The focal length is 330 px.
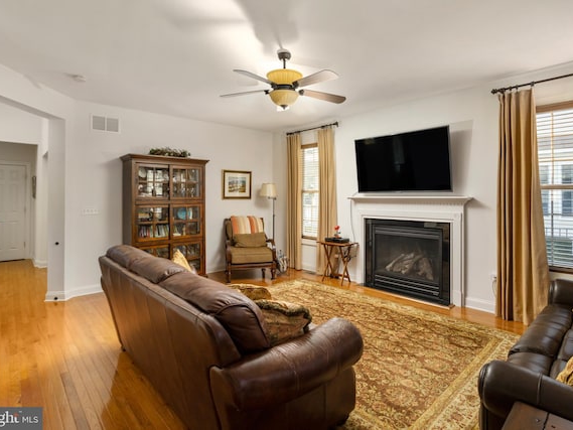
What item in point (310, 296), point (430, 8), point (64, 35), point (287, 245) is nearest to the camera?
point (430, 8)

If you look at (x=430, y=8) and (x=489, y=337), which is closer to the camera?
(x=430, y=8)

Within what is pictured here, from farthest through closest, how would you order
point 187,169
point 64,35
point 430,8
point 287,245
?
point 287,245 → point 187,169 → point 64,35 → point 430,8

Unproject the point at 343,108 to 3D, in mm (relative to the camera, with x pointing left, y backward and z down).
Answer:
(-850, -4811, -1575)

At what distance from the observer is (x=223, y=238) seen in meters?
6.01

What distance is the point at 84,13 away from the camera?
240 centimetres

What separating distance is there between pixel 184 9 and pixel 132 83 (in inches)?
71.6

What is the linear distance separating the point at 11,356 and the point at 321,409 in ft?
8.74

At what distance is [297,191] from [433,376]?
4.03 meters

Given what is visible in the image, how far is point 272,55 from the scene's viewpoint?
3075 mm

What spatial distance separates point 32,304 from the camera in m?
4.15

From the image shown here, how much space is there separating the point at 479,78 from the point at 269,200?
4102mm

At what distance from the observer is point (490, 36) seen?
268 cm

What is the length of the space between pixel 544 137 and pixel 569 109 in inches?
12.8

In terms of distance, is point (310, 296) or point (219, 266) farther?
point (219, 266)

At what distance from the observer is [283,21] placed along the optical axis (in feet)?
8.14

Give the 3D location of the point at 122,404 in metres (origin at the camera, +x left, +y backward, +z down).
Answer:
(1.05, -2.14, 1.22)

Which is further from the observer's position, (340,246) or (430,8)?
(340,246)

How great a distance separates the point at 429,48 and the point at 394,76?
67 centimetres

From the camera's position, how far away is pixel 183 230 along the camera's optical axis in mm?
5198

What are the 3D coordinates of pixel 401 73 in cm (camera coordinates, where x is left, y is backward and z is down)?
(-124, -349, -153)

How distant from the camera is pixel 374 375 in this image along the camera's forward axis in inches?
96.2

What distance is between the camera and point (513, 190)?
3467mm
